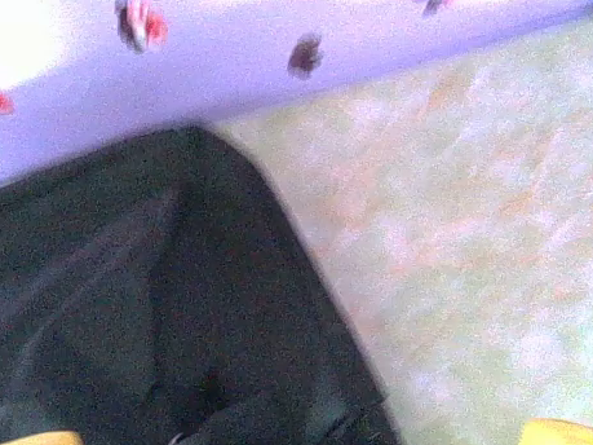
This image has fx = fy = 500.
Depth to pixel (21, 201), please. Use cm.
Approx. 32.5 centimeters
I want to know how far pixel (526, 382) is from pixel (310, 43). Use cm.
Approx. 32.5 centimeters
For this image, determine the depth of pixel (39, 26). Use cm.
Approx. 38.0 centimeters
